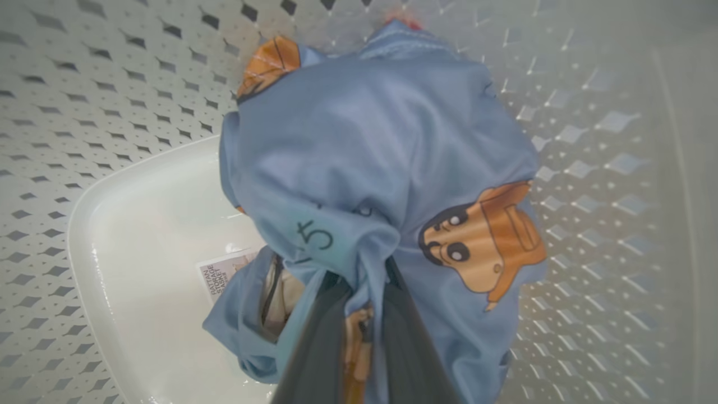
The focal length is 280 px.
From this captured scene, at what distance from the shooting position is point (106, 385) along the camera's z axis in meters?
0.134

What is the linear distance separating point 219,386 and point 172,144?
0.128 m

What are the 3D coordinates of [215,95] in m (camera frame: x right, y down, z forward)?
(-0.066, -0.055, 0.126)

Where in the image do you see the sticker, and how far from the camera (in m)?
(221, 274), 0.141 m

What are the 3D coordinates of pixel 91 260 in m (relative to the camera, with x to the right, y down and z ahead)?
(-0.130, 0.023, 0.129)

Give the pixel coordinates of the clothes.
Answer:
(387, 168)

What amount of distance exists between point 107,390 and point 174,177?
4.57 inches

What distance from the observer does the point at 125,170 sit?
0.128 m

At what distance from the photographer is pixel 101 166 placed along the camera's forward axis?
12.4 cm

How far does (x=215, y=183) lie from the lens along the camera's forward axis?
0.439ft

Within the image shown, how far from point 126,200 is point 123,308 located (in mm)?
54

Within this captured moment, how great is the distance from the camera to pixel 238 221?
140mm

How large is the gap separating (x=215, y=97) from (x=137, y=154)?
0.046m

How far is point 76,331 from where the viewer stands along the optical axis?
128 millimetres

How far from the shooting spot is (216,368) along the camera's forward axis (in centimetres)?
14.5

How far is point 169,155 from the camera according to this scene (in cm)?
13.1
